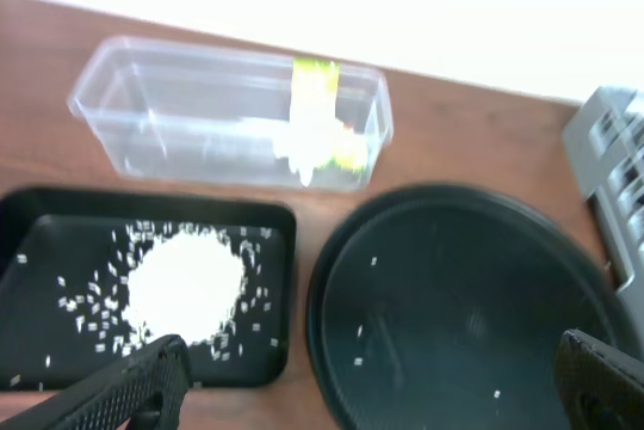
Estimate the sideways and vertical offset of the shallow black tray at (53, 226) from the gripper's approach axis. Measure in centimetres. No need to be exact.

left by 32 centimetres / down by 11 centimetres

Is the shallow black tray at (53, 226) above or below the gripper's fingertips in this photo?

above

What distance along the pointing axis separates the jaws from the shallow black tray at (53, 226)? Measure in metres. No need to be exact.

0.27 metres

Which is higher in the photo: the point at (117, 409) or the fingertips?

the fingertips

